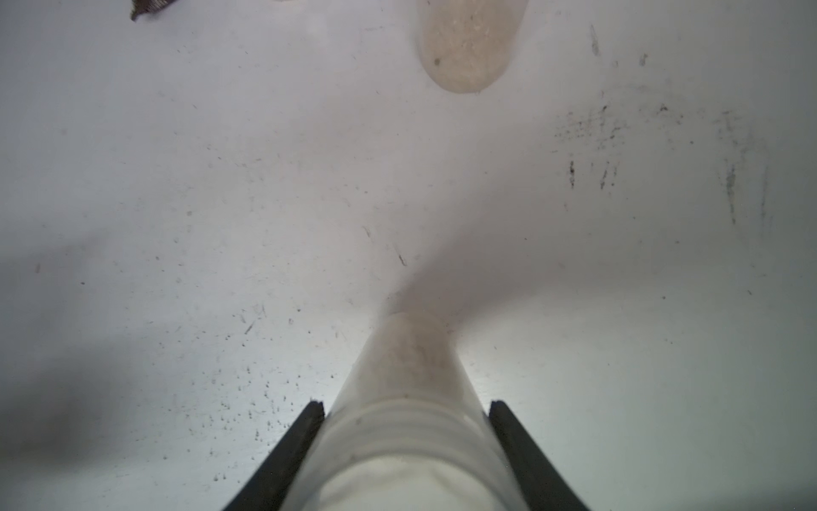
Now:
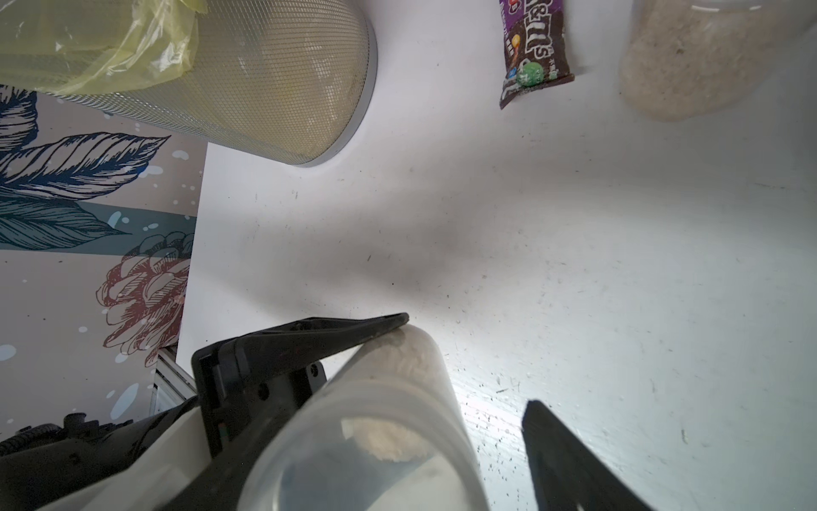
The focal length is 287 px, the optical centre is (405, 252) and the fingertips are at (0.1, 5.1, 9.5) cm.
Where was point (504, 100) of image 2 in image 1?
[144, 15]
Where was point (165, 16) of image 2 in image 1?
out of view
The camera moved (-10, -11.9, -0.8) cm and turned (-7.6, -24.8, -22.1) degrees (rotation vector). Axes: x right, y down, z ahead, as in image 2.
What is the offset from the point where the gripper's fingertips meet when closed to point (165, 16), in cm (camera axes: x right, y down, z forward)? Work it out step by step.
Match in image 1: out of view, so can't triangulate
Depth by eye ≈ 17.7 cm
Right of the camera ≈ -14.9 cm
Down from the camera ≈ -13.6 cm
Offset = (right, down, depth) − fingertips = (-14.9, -13.6, 17.7) − (0.1, 5.1, 9.5) = (-15.0, -18.7, 8.2) cm
If I closed now, would that point be between the fingertips? no
